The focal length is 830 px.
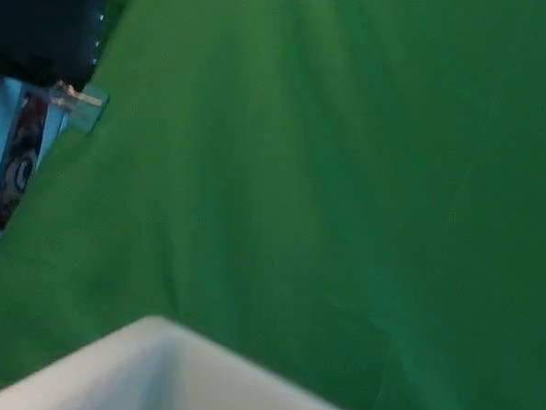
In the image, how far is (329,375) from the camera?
66.9cm

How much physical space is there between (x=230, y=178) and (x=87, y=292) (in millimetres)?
142

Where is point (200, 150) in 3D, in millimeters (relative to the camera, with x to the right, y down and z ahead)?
(-57, -44, 683)

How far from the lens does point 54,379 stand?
1.442 ft

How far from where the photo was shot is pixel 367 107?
68.0cm

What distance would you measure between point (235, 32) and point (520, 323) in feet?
1.094

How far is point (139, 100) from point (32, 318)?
19.0 cm

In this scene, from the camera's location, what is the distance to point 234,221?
678 millimetres

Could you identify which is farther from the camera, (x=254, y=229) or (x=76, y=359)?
(x=254, y=229)

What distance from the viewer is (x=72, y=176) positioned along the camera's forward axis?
0.683 meters

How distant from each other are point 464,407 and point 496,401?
0.027 meters

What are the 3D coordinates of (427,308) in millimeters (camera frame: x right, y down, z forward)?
(125, 84, 669)

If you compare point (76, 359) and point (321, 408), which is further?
point (321, 408)

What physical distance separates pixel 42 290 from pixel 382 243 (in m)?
0.268

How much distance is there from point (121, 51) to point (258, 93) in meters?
0.114

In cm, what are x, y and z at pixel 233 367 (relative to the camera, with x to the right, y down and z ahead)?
(-2.9, 12.1, 63.1)

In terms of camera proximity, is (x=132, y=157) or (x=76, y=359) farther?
(x=132, y=157)

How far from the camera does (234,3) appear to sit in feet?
2.273

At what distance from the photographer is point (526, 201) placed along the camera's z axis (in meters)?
0.670

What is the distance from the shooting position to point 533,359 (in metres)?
0.663

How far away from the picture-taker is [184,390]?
0.629m
